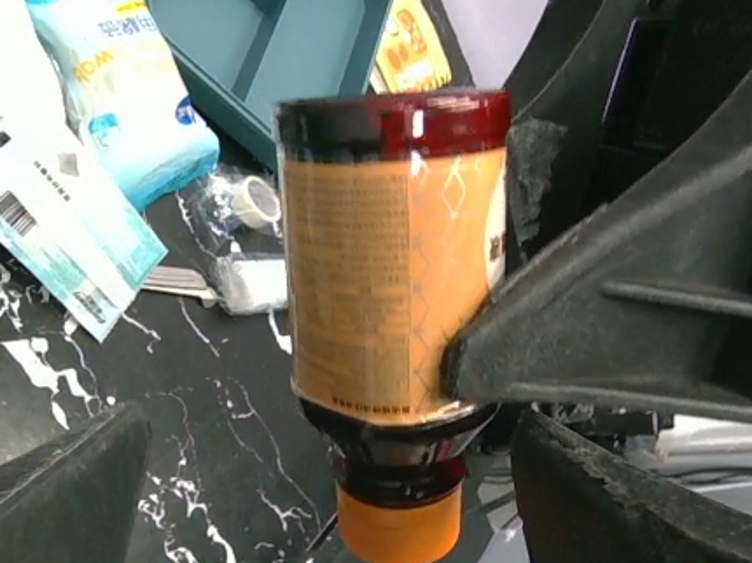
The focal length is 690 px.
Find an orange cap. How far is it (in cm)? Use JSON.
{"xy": [413, 537], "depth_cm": 14.7}
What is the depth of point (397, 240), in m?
0.117
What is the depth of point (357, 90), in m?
0.481
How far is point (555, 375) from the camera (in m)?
0.133
